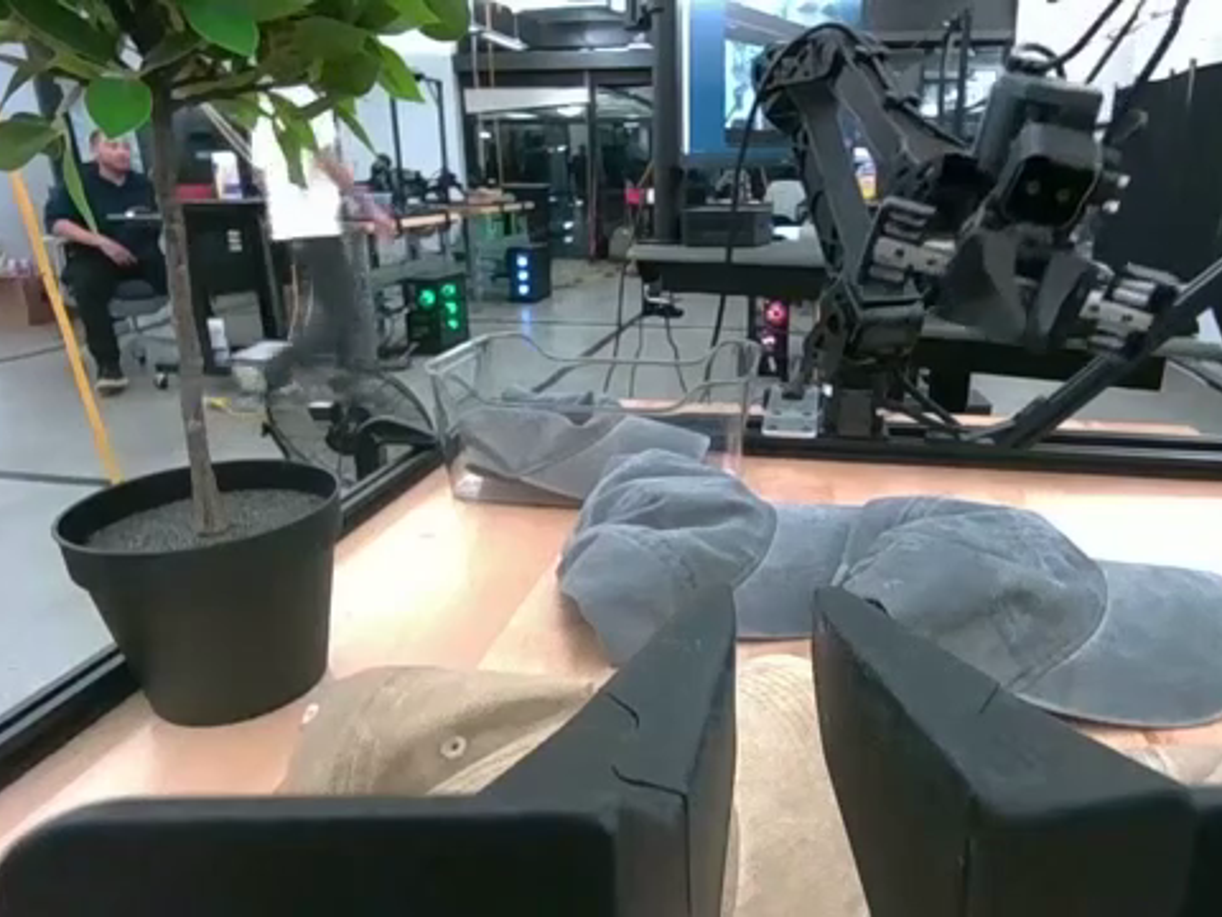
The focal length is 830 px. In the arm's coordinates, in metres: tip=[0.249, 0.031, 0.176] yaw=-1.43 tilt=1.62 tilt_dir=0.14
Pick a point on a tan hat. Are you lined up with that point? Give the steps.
Tan hat: pixel (416, 729)
Going straight down, the gripper lands: below the image
Error right in the image ≈ -0.099 m
Error up in the image ≈ 0.133 m
Image right, in the arm's axes = (cos(yaw), sin(yaw)) = (cos(-1.43), sin(-1.43)) = (0.140, -0.990)
Image up, in the arm's axes = (-sin(yaw), cos(yaw)) = (0.990, 0.140)
Move = error right × image right + error up × image up = -0.099 × (0.140, -0.990) + 0.133 × (0.990, 0.140) = (0.118, 0.117) m
Goal = tip + move = (0.249, 0.031) + (0.118, 0.117) = (0.367, 0.148) m
Length of the move = √(0.118² + 0.117²) = 0.166 m
Lined up (within 0.02 m)? 0.166 ≥ 0.02, so no
